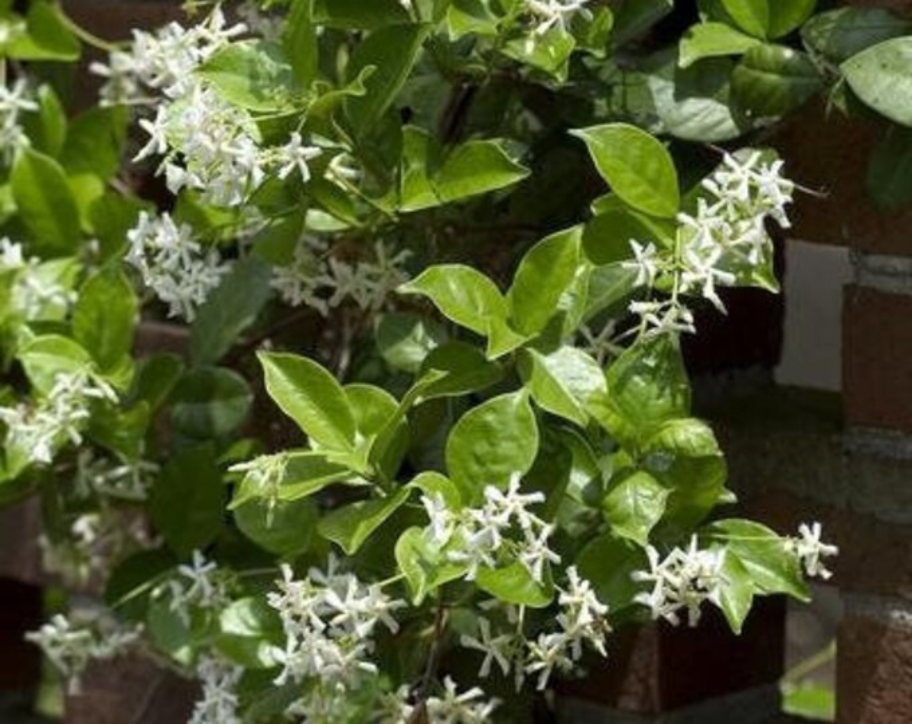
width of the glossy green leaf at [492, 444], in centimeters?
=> Something like 3 cm.
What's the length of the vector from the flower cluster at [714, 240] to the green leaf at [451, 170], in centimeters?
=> They're about 13 cm apart.
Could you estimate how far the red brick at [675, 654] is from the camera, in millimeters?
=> Maybe 1688 mm.
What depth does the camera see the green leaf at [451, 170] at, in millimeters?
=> The green leaf at [451, 170] sits about 1529 mm away.
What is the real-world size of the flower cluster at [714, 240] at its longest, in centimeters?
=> Roughly 9 cm at its longest.
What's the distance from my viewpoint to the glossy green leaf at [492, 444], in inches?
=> Looks like 58 in.
